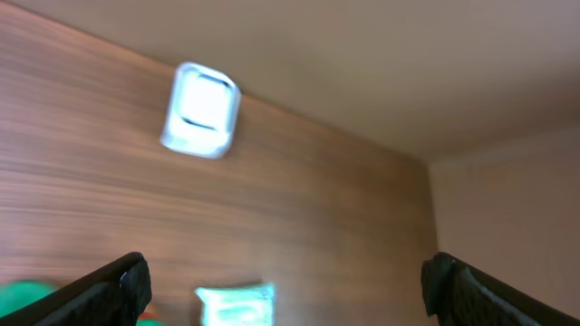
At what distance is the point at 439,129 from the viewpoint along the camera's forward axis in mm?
719

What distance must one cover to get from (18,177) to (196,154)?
0.231 meters

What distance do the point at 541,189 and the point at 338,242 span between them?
494 millimetres

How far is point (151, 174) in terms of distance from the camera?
461mm

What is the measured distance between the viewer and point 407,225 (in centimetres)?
77.5

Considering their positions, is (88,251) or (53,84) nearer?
(88,251)

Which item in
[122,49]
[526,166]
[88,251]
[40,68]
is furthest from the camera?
[526,166]

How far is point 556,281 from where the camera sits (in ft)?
2.028

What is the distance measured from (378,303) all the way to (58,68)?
0.730 meters

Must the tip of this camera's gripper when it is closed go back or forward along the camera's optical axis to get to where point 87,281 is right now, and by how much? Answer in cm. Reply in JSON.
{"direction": "back", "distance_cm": 2.5}

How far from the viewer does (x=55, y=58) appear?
17.03 inches

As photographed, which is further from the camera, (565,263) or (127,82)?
(565,263)

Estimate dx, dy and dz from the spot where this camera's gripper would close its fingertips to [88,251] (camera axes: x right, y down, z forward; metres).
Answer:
(-0.270, 0.083, 0.294)

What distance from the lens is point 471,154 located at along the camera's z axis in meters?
0.825

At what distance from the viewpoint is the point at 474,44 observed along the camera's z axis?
1.495 ft

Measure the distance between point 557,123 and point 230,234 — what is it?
2.525ft

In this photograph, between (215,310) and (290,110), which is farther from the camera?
(290,110)

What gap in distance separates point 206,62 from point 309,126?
0.268 meters

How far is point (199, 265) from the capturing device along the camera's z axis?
461 mm

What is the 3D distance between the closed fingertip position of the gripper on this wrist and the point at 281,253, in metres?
0.470

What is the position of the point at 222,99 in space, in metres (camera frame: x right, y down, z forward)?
(-0.110, -0.104, 0.475)

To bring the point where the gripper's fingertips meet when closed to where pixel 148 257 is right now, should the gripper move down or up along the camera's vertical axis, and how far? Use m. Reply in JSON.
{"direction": "down", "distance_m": 0.103}

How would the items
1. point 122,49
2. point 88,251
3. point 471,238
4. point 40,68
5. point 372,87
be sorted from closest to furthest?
1. point 88,251
2. point 40,68
3. point 122,49
4. point 372,87
5. point 471,238

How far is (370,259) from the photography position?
0.666 meters

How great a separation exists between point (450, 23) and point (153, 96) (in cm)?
47.8

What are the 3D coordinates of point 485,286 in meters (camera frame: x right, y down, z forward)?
(0.047, 0.030, 0.070)

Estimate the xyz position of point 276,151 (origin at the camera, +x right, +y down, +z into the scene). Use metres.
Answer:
(-0.029, -0.025, 0.607)
